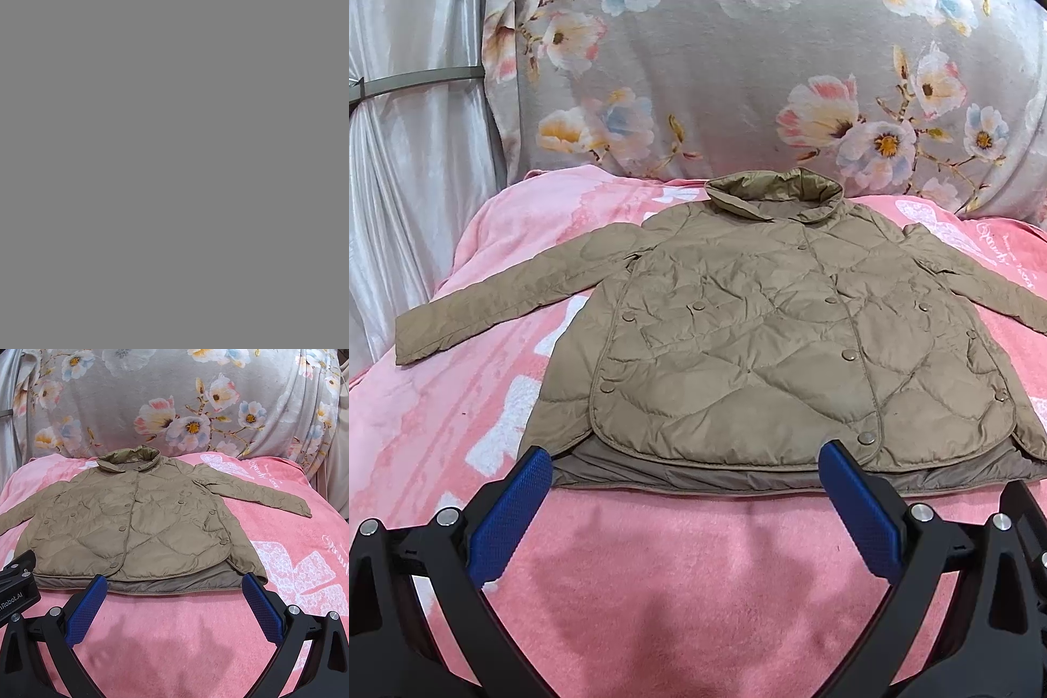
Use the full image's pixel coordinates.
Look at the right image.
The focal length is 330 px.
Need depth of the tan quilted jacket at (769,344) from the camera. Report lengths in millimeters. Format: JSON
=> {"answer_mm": 287}
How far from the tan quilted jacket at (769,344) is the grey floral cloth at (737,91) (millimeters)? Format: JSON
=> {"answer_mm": 551}
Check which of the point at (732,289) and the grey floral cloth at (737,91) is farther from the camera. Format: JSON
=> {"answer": "grey floral cloth at (737,91)"}
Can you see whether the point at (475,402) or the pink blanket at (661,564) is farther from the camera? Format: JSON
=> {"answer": "point at (475,402)"}
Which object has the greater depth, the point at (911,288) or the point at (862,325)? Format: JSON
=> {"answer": "point at (911,288)"}
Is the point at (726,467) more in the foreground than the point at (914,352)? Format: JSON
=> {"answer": true}
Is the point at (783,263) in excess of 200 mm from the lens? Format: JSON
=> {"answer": true}
